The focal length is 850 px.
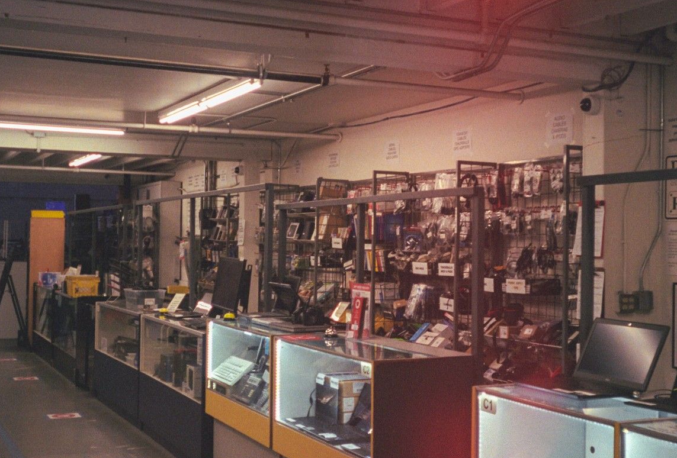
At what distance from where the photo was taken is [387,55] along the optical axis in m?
5.77

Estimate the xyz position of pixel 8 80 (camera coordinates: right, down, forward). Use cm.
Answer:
(-319, -144, 837)

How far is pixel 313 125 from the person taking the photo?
10913 millimetres

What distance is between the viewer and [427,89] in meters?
7.30

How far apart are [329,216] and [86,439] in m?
3.32

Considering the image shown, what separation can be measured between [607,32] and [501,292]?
2190 millimetres

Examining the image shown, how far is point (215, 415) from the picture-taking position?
19.4 ft

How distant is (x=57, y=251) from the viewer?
47.6 feet

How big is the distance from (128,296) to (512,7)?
4.76m

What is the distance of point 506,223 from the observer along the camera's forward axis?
6867 millimetres

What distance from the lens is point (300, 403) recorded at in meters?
5.00

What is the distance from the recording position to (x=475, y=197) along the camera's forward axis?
417cm

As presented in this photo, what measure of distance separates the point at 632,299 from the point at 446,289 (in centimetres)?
196

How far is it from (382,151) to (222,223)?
13.5 ft

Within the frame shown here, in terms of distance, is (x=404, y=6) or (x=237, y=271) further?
(x=237, y=271)

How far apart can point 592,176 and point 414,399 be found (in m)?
1.43

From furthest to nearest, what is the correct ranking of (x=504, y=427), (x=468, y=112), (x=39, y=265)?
1. (x=39, y=265)
2. (x=468, y=112)
3. (x=504, y=427)

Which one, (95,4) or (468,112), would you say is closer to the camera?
(95,4)

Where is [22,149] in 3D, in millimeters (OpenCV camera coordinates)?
(-4290, -1086, 11749)

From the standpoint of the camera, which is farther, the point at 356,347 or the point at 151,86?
the point at 151,86

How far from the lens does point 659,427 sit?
105 inches

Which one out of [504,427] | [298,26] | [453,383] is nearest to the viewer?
[504,427]

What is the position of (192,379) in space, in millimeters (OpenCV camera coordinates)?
(-1097, 1139, 6491)
